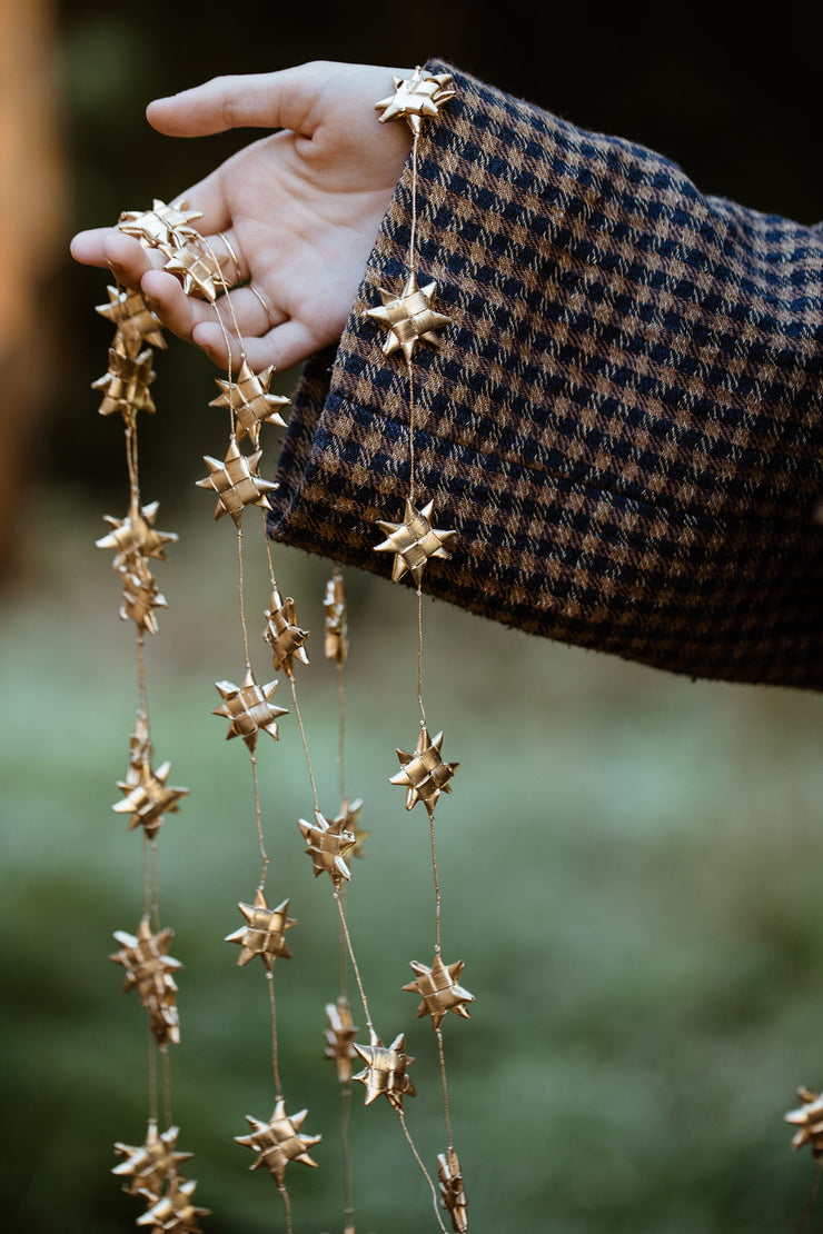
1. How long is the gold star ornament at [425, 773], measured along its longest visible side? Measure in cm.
Around 3.2 cm
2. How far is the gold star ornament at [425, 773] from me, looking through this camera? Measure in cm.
Around 59.2 cm
